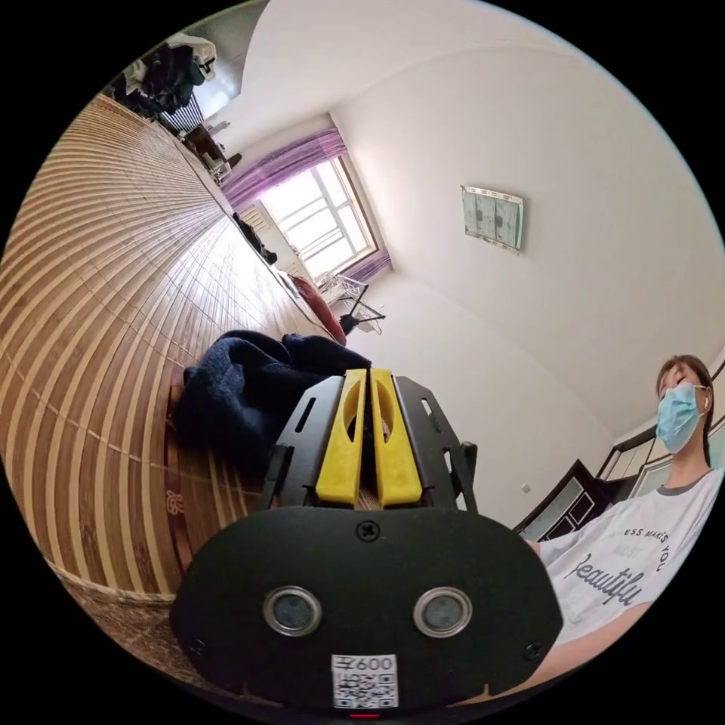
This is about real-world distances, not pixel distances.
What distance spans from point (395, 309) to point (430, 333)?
126.8cm

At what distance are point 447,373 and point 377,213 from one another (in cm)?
455.3

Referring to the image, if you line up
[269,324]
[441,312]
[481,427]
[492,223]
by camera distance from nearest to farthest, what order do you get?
[269,324], [492,223], [481,427], [441,312]

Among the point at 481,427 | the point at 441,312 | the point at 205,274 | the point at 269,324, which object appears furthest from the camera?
the point at 441,312

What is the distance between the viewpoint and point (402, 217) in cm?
427.1

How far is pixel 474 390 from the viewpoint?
12.363ft

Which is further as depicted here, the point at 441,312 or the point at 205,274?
the point at 441,312

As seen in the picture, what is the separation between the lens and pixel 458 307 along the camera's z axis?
4796mm

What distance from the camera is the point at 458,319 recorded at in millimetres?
4645

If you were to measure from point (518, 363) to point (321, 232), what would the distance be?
18.742 ft

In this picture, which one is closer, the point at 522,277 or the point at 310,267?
the point at 522,277

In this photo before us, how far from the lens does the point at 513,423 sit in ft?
10.55

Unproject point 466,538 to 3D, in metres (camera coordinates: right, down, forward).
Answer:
(0.027, 0.046, 0.043)

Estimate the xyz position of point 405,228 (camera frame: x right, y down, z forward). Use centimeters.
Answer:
(96.0, -345.1, 453.6)

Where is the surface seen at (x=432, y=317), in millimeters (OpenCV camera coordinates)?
(1597, -1246, 4914)

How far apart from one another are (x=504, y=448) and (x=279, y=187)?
7.17 meters

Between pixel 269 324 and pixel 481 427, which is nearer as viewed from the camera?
pixel 269 324

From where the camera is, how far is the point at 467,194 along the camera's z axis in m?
2.44

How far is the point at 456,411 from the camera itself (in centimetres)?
371.9

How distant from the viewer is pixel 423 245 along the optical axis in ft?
14.67

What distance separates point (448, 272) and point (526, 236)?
7.301 ft

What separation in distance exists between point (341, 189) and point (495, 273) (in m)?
4.40

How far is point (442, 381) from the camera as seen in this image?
161.14 inches
